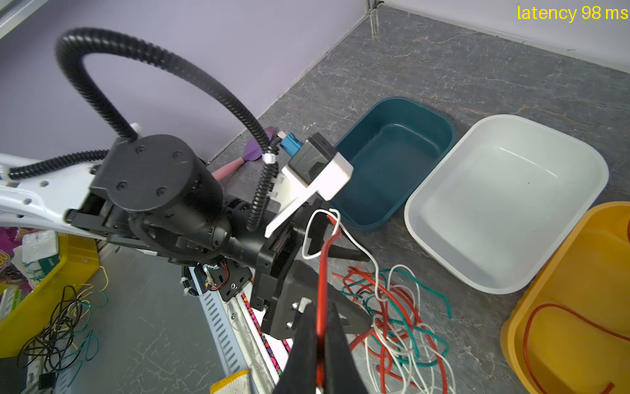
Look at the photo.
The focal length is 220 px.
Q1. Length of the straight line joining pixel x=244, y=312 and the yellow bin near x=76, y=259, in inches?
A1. Approximately 18.9 inches.

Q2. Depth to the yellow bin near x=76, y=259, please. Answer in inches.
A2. I'd say 21.6 inches.

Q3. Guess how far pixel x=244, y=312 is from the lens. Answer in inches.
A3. It's roughly 16.7 inches from the lens.

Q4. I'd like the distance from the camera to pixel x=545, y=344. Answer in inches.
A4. Around 10.9 inches.

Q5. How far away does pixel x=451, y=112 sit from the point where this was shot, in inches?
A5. Around 17.8 inches.

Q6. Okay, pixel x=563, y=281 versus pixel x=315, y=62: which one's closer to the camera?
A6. Pixel x=563, y=281 is closest.

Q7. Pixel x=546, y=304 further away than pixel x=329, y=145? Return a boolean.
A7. true

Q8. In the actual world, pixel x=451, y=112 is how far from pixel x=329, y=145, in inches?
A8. approx 15.8 inches

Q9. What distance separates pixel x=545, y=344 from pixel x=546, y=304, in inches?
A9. Estimated: 1.8 inches.

